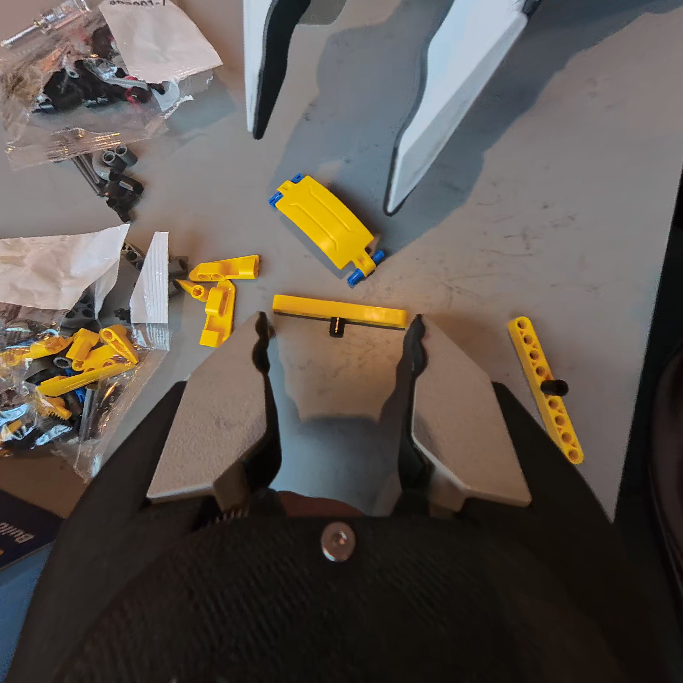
Q: I need to know which of the point at x=109, y=323 and the point at x=251, y=102 is farther from the camera.
A: the point at x=109, y=323
Q: Tell me the distance from the viewpoint to the point at x=471, y=223. Report lengths in cm.
A: approximately 15.8 cm
Q: Estimate the distance between the camera and the point at x=132, y=212. Report lengths in cm.
A: approximately 17.0 cm
Q: I'd like the distance from the camera to the point at x=551, y=22. Report lengths in cm.
A: approximately 17.0 cm
Q: How far away does the point at x=36, y=465 sit from the point where this was shot? Report lengths in cm.
A: approximately 15.3 cm
